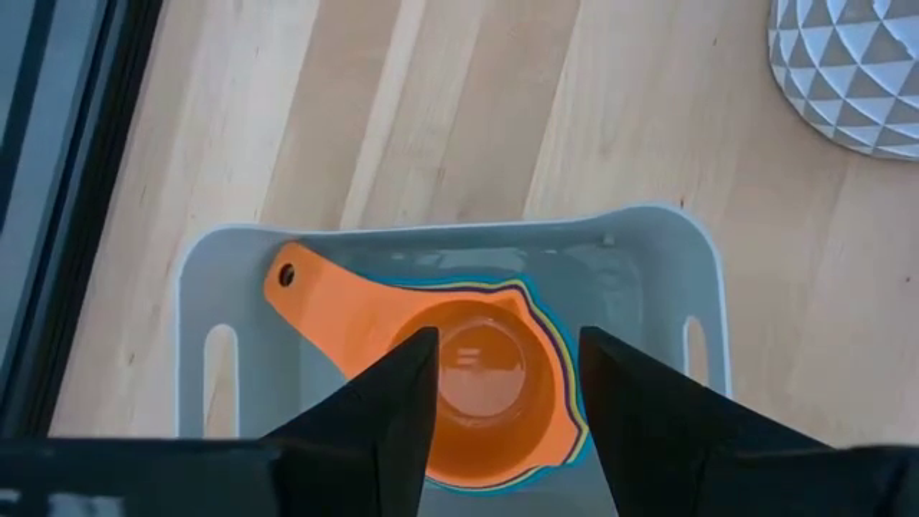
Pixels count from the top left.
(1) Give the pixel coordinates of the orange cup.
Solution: (474, 376)
